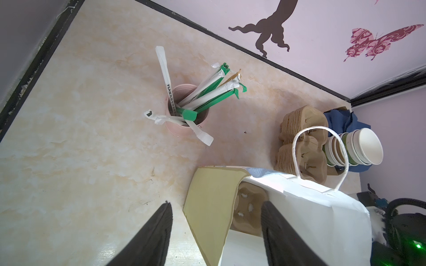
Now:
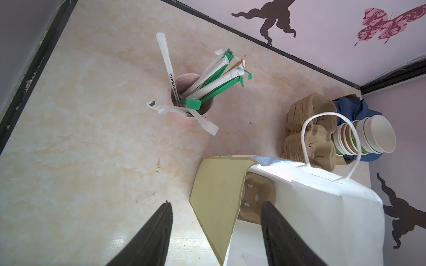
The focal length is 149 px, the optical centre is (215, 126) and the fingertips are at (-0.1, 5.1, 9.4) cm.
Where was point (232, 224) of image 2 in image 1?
[224, 234]
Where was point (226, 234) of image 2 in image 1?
[219, 244]
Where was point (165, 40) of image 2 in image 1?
[164, 53]
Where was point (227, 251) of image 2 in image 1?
[219, 261]
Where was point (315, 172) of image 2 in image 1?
[305, 184]
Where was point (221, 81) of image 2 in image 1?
[216, 93]
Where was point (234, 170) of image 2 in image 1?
[227, 180]
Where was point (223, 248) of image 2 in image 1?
[216, 258]
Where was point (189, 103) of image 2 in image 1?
[185, 114]
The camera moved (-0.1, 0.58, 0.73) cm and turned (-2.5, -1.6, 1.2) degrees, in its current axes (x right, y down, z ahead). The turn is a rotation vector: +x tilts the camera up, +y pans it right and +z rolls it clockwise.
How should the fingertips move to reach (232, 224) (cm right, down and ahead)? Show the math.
Same point in image 1: (224, 234)
Lens distortion: small
Corrected for the turn = (224, 234) rotated by (2.5, 1.6, -1.2) degrees = (230, 224)
Shift in x = 230 - 232 = -2 px, too small to triangulate
Depth by eye ≈ 15.9 cm
Right of the camera ≈ 1.8 cm
Down from the camera ≈ 9.8 cm
Offset = (right, down, depth) - fingertips = (1.8, 9.8, 15.9) - (-0.1, 5.1, 9.4) = (1.9, 4.7, 6.5) cm
Between the fingers? no
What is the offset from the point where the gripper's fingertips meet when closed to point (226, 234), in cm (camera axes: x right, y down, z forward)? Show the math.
Same point in image 1: (219, 244)
Lens distortion: small
Corrected for the turn = (219, 244) rotated by (2.5, 1.6, -1.2) degrees = (225, 234)
Shift in x = 225 - 226 = -1 px, too small to triangulate
Depth by eye ≈ 16.4 cm
Right of the camera ≈ 1.2 cm
Down from the camera ≈ 11.2 cm
Offset = (right, down, depth) - fingertips = (1.2, 11.2, 16.4) - (-0.1, 5.1, 9.4) = (1.3, 6.1, 7.0) cm
Between the fingers? no
